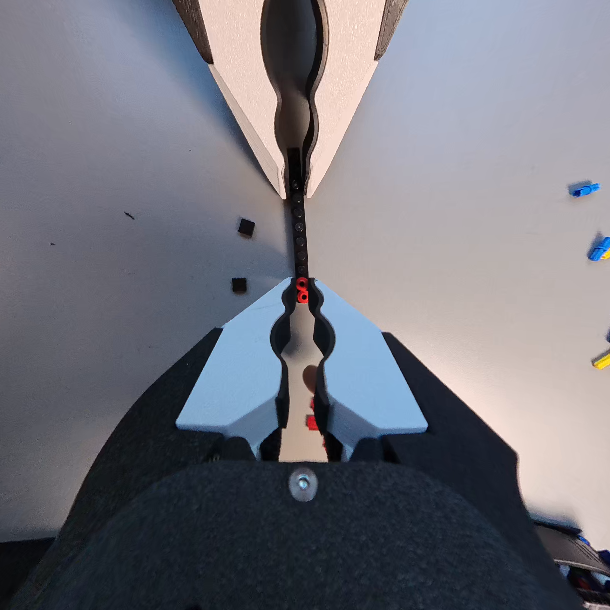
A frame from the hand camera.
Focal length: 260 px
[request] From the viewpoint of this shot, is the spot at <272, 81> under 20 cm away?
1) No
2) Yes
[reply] 2) Yes
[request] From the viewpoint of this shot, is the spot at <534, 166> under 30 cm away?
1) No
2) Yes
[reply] 2) Yes
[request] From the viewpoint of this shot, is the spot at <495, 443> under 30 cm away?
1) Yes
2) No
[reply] 1) Yes
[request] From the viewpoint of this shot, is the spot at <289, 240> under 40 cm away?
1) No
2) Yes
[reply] 2) Yes
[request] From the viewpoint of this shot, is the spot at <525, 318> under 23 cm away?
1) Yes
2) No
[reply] 1) Yes
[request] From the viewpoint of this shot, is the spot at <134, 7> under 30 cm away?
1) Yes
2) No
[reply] 1) Yes
